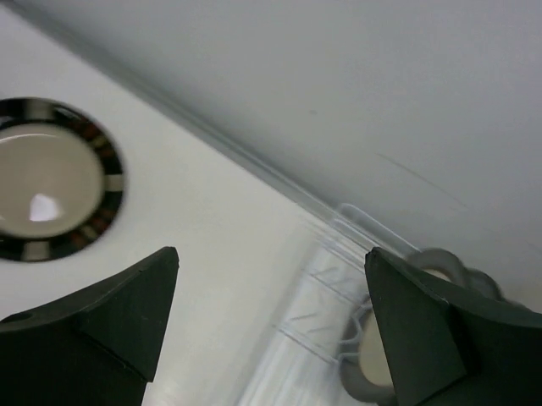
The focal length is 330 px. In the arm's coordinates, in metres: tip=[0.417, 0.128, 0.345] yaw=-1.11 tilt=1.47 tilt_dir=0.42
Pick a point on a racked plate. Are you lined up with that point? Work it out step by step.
Racked plate: at (441, 263)
Where the gripper would land if it went straight down: (187, 373)
Gap right in the image ≈ 0.286 m
Gap up in the image ≈ 0.114 m
Image right, in the arm's axes = (cos(yaw), sin(yaw)) = (cos(-1.11), sin(-1.11)) = (0.445, -0.896)
Image up, in the arm's axes = (-sin(yaw), cos(yaw)) = (0.896, 0.445)
Move = gap right × image right + gap up × image up = 0.286 × (0.445, -0.896) + 0.114 × (0.896, 0.445) = (0.229, -0.206) m
Goal = tip + move = (0.417, 0.128) + (0.229, -0.206) = (0.646, -0.078) m
Distance to move = √(0.229² + (-0.206)²) = 0.308 m
Lined up (within 0.02 m)? 0.308 ≥ 0.02, so no
